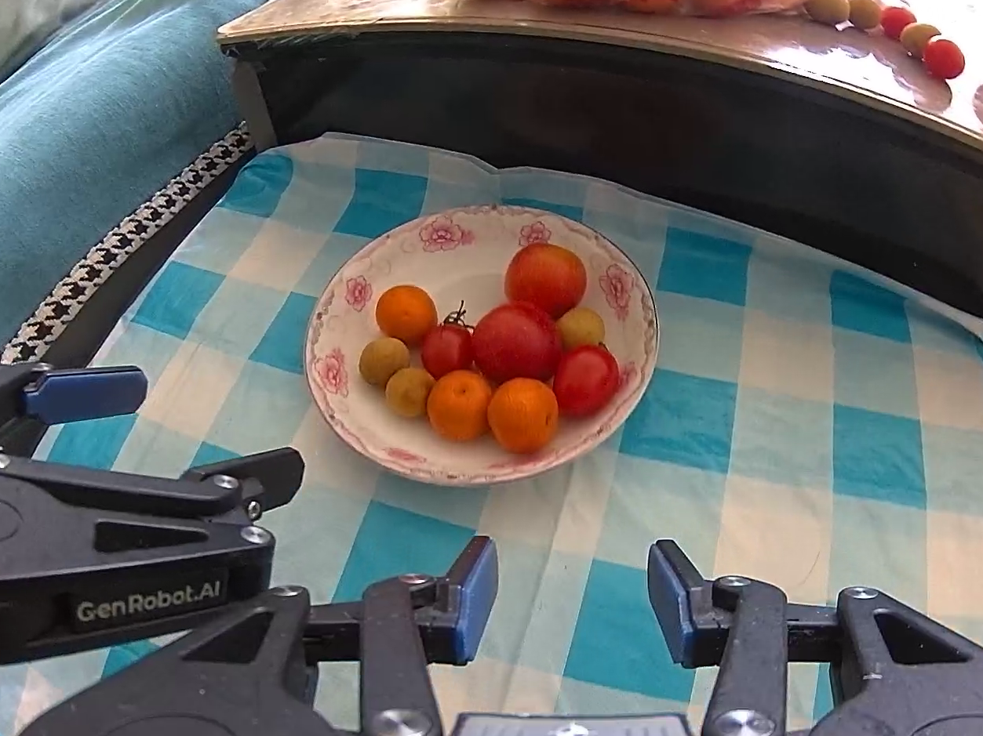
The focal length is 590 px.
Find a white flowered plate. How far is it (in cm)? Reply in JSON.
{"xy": [458, 252], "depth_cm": 34.5}
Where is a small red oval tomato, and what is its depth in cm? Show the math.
Pixel: (445, 348)
Opposite edges: (421, 357), (471, 341)
Apparent span = √((471 − 421)² + (357 − 341)²) = 52 px
Actual span ≈ 2.8 cm
Distance = focal length × actual span ÷ apparent span = 590 × 2.8 ÷ 52 = 31.8 cm
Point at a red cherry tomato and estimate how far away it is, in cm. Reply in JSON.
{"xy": [942, 57], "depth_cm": 24.6}
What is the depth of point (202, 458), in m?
0.280
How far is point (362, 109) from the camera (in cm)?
34.1
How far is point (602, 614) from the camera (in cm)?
25.1
